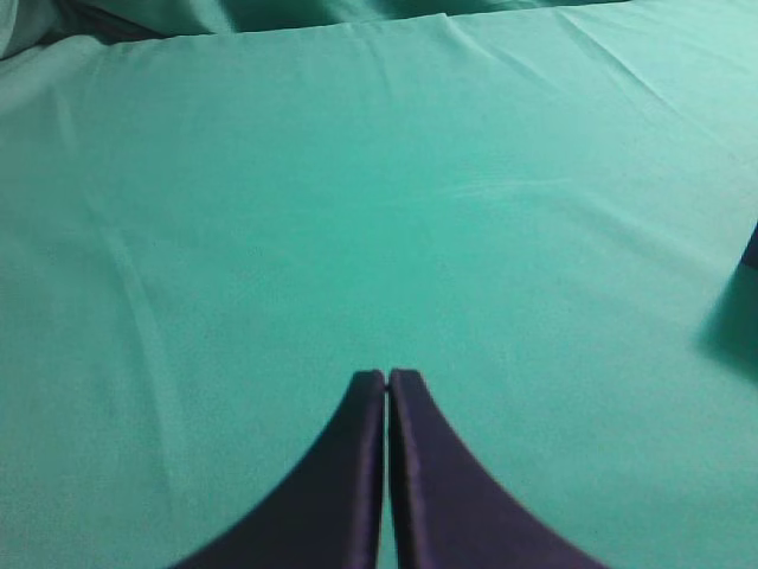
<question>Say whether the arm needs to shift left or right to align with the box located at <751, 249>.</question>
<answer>Right.</answer>
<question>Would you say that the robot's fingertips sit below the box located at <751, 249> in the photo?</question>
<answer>Yes.</answer>
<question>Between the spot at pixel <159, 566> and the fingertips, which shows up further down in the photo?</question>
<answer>The spot at pixel <159, 566>.</answer>
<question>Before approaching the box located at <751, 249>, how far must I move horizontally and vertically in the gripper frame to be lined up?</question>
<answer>Right 7.9 inches; down 1.4 inches.</answer>
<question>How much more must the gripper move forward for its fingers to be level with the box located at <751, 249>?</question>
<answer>8.1 inches.</answer>
